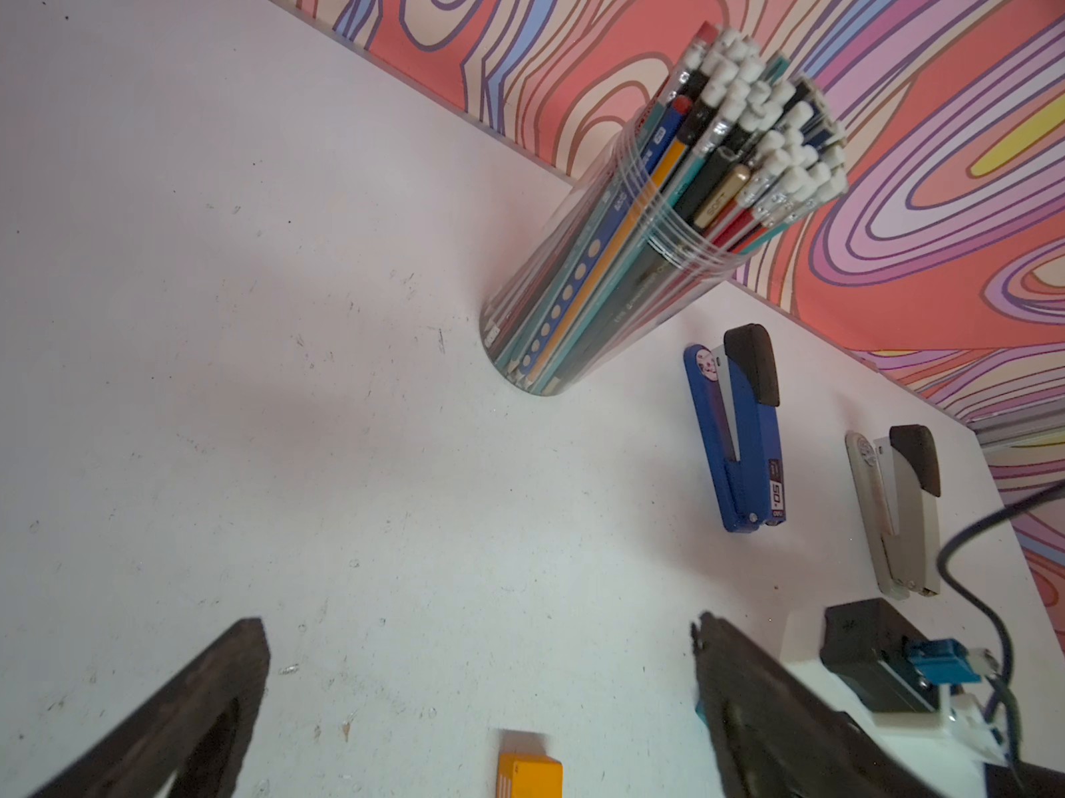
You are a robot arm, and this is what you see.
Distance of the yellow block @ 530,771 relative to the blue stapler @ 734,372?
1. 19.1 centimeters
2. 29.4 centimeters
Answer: 2.
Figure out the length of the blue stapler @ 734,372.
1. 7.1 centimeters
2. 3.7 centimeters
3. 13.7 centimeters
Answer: 3.
